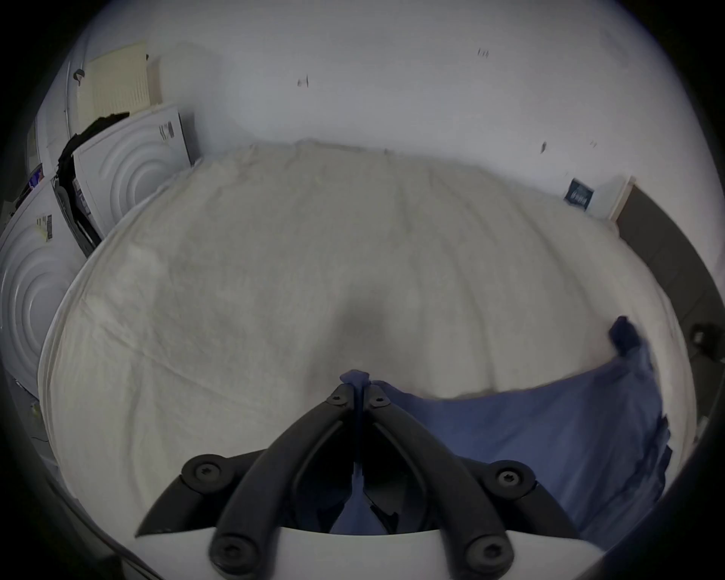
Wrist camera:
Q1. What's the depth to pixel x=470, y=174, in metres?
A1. Roughly 0.541 m.

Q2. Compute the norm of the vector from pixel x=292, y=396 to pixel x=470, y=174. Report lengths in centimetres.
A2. Roughly 70.2 cm.

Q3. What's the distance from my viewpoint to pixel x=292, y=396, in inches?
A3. Roughly 6.0 in.

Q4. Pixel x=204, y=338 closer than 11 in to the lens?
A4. Yes.

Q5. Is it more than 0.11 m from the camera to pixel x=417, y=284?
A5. Yes.

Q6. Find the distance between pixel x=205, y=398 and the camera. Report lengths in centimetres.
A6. Roughly 14.0 cm.

